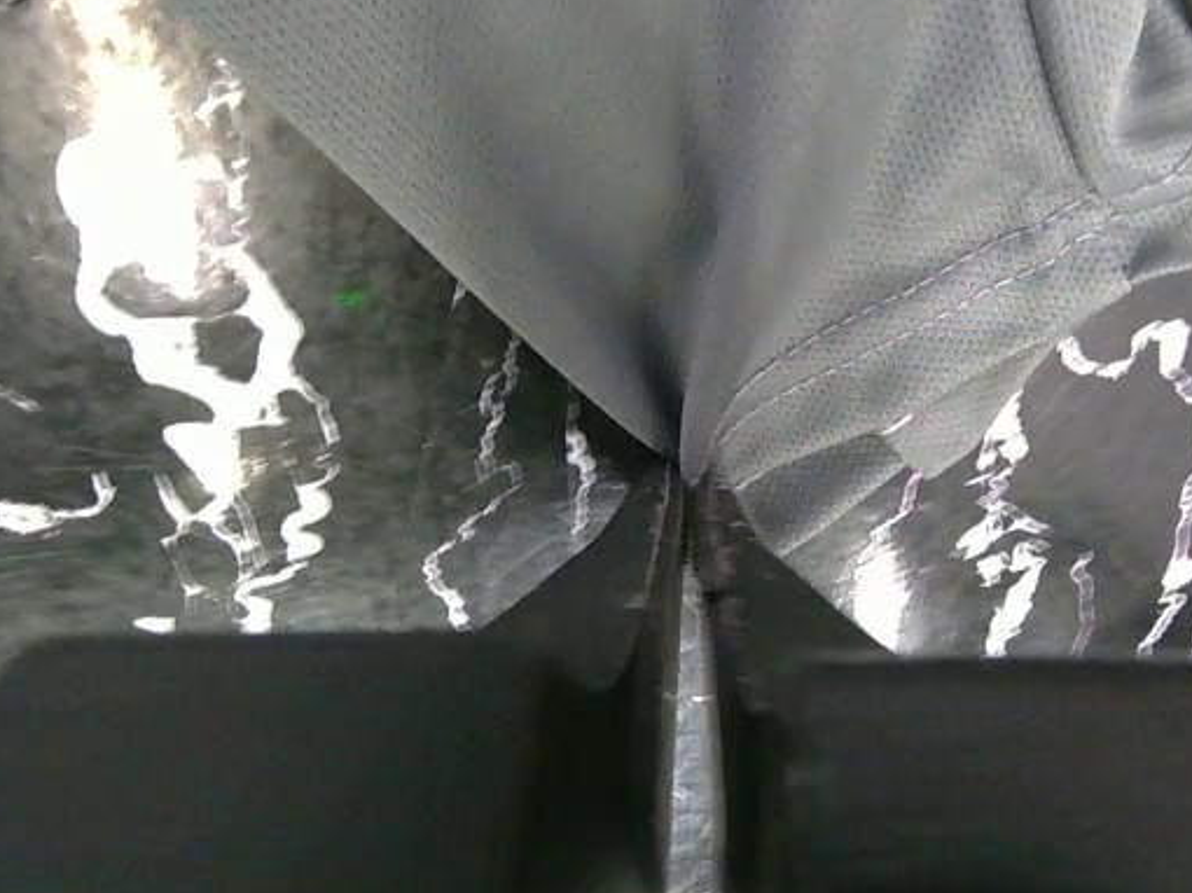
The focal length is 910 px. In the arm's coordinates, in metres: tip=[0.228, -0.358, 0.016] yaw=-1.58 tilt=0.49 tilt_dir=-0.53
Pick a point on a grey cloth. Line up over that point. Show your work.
Grey cloth: at (795, 115)
Where the gripper would land: (690, 500)
Gap right in the image ≈ 0.012 m
Gap up in the image ≈ 0.062 m
Image right, in the arm's axes = (cos(yaw), sin(yaw)) = (cos(-1.58), sin(-1.58)) = (-0.009, -1.000)
Image up, in the arm's axes = (-sin(yaw), cos(yaw)) = (1.000, -0.009)
Move = gap right * image right + gap up * image up = 0.012 * (-0.009, -1.000) + 0.062 * (1.000, -0.009) = (0.062, -0.013) m
Target = tip + move = (0.228, -0.358) + (0.062, -0.013) = (0.290, -0.371) m
Distance to move = sqrt(0.062^2 + (-0.013)^2) = 0.063 m
Lined up already (within 0.02 m)? 0.063 >= 0.02, so no
